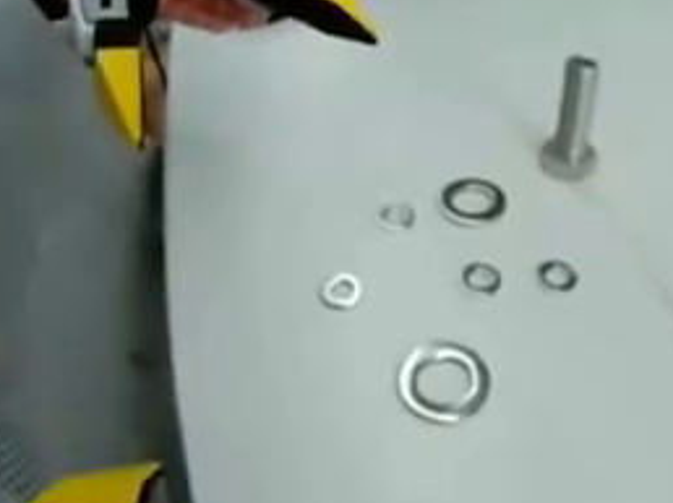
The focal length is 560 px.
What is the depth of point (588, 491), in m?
0.177
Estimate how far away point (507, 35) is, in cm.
45.8
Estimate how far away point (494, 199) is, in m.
0.293
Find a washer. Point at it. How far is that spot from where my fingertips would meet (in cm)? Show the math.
Where the fingertips would meet: at (431, 495), depth: about 12.5 cm
Washer: at (434, 353), depth: about 22.4 cm
Ahead = object depth - fingertip depth = 22.4 - 12.5 = 9.9 cm
Right of the fingertips: about 0.4 cm
Down from the fingertips: about -1.6 cm
Total distance = sqrt(ahead^2 + right^2 + down^2) = sqrt(9.9^2 + 0.4^2 + (-1.6)^2) = 10.0 cm
